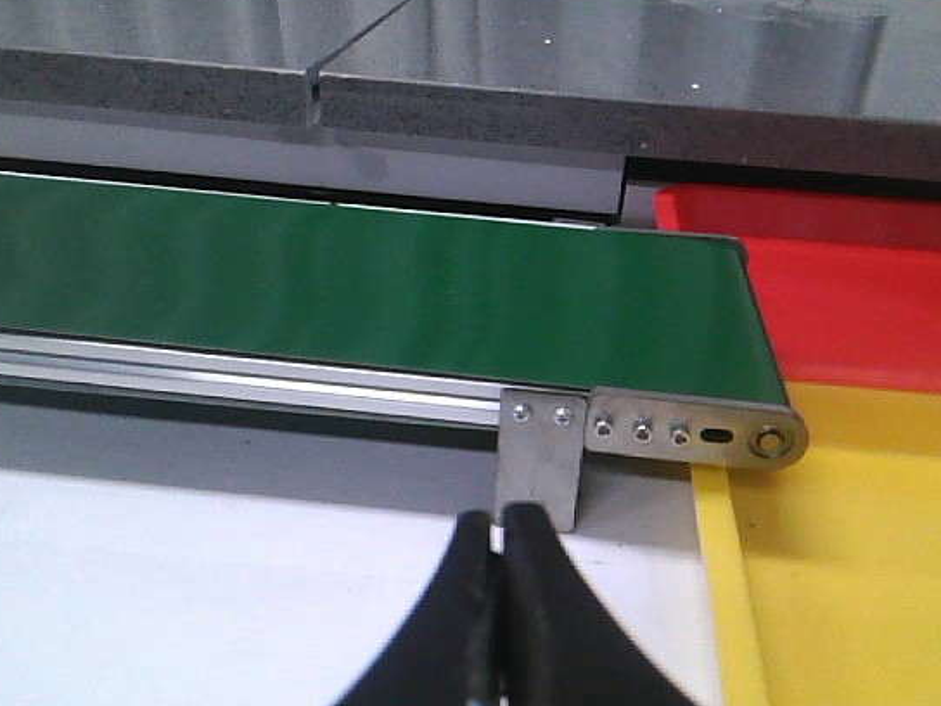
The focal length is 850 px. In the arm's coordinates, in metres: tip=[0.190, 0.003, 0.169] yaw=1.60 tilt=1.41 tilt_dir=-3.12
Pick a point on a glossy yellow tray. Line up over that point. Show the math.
Glossy yellow tray: at (881, 604)
Spot straight below the gripper: below the picture
Error right in the picture ≈ 0.146 m
Error up in the picture ≈ 0.148 m
Picture right, in the arm's axes = (cos(yaw), sin(yaw)) = (cos(1.60), sin(1.60)) = (-0.029, 1.000)
Picture up, in the arm's axes = (-sin(yaw), cos(yaw)) = (-1.000, -0.029)
Move = error right × picture right + error up × picture up = 0.146 × (-0.029, 1.000) + 0.148 × (-1.000, -0.029) = (-0.152, 0.142) m
New position = tip + move = (0.190, 0.003) + (-0.152, 0.142) = (0.038, 0.145) m
Distance to move = √((-0.152)² + 0.142²) = 0.208 m
Lined up already (within 0.02 m)? 0.208 ≥ 0.02, so no
